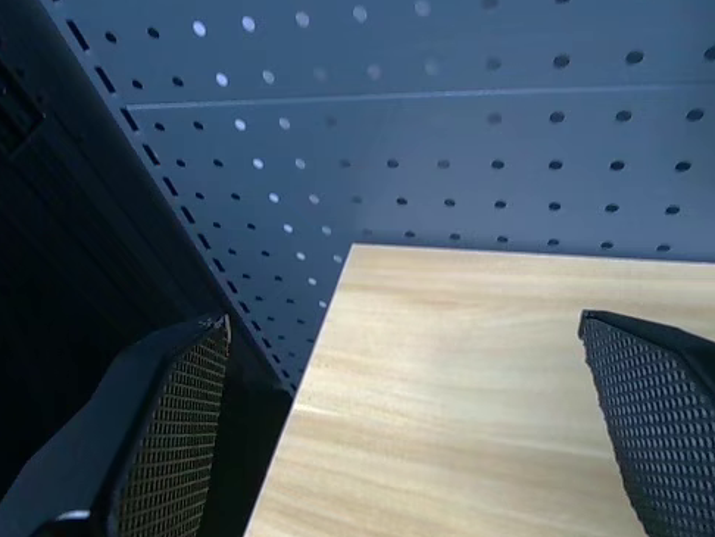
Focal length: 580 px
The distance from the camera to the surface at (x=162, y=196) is 40 centimeters.
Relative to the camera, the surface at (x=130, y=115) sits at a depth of 34 centimeters.
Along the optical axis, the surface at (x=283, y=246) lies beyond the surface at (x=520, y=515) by 18 centimeters.
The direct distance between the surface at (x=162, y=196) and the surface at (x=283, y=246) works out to 9 centimeters.
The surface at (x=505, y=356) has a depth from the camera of 27 centimeters.
